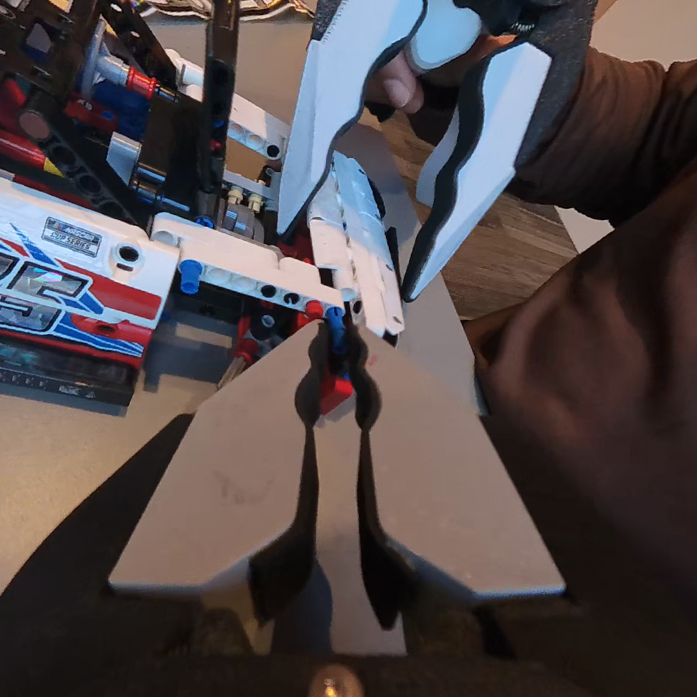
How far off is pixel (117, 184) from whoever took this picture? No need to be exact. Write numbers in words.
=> twelve centimetres
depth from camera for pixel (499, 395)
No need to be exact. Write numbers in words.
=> twenty-five centimetres
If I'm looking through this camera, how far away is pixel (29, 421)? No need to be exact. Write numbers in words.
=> thirteen centimetres
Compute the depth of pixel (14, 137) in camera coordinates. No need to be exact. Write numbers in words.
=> fourteen centimetres
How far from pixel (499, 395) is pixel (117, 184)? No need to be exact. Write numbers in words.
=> twenty centimetres
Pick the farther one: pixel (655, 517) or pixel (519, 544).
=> pixel (655, 517)
